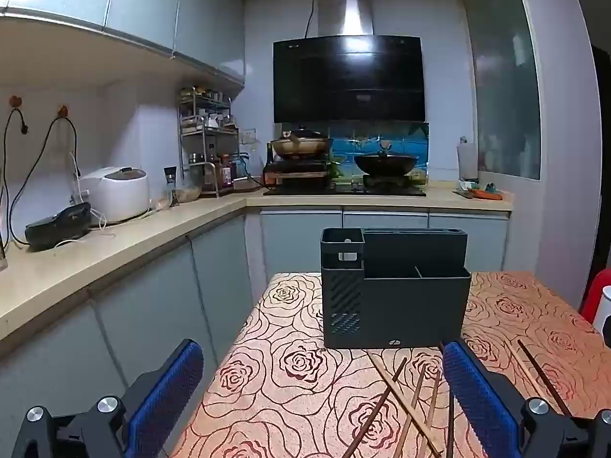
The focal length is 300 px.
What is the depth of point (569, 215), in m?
0.821
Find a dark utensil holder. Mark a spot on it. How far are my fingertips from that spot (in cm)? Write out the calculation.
Where the fingertips would meet: pixel (320, 338), depth ≈ 13.1 cm
Dark utensil holder: pixel (392, 287), depth ≈ 38.8 cm
Ahead = object depth - fingertip depth = 38.8 - 13.1 = 25.7 cm
Right of the fingertips ≈ 9.6 cm
Down from the fingertips ≈ 0.1 cm
Straight-line distance = sqrt(ahead^2 + right^2 + down^2) = sqrt(25.7^2 + 9.6^2 + 0.1^2) = 27.4 cm
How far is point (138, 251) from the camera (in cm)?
64.0
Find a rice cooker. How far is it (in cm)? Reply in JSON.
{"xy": [115, 191], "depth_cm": 86.8}
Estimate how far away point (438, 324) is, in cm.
40.3
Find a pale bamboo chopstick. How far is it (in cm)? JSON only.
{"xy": [422, 451], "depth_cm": 24.5}
